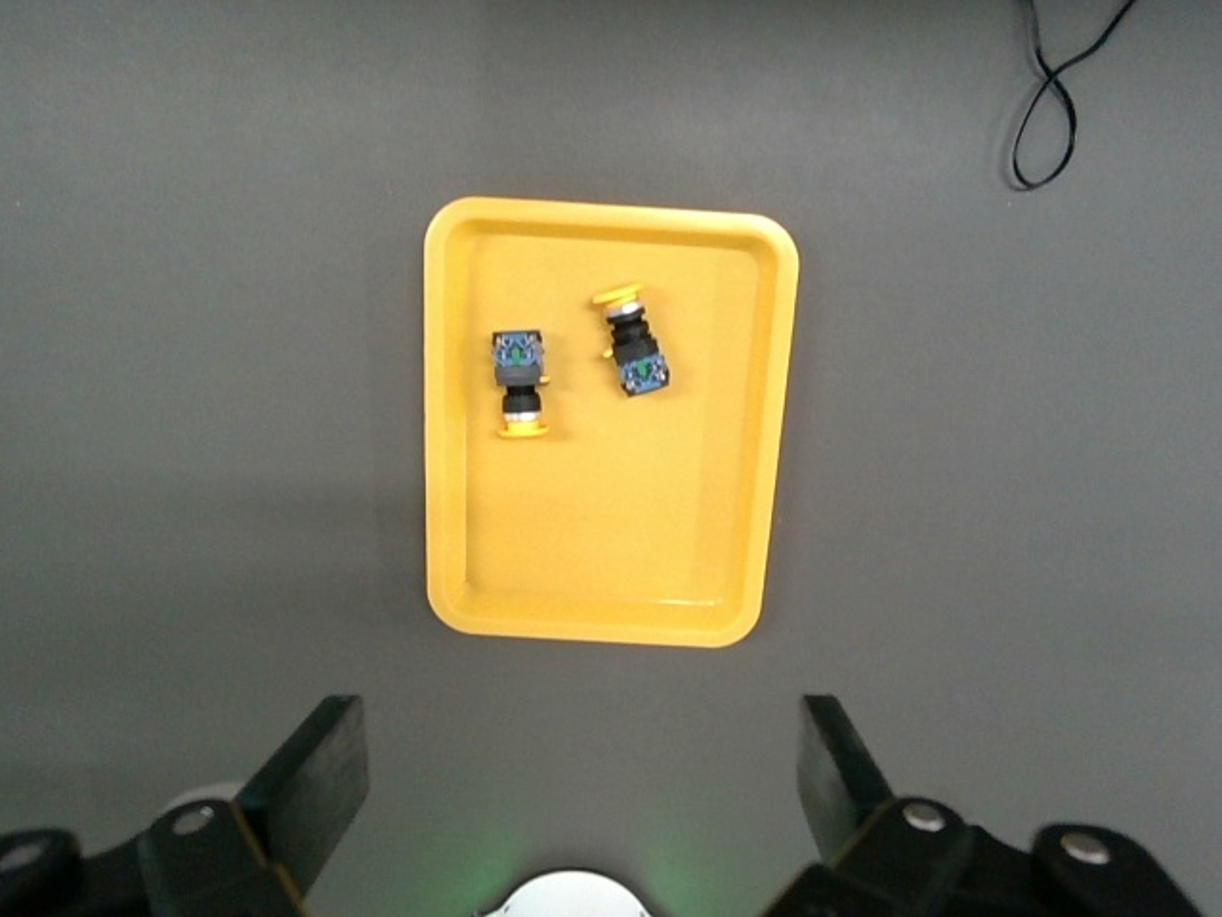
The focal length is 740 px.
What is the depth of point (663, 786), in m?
0.662
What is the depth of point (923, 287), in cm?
55.3
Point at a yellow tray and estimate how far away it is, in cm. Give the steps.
Pixel: (617, 526)
Edges: (590, 638), (614, 207)
Size in pixels = √((614 − 590)² + (638 − 207)²) = 432 px
Physical size ≈ 33.4 cm
Depth = focal length × physical size / size in pixels = 740 × 33.4 / 432 = 57.2 cm
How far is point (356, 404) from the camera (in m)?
0.581
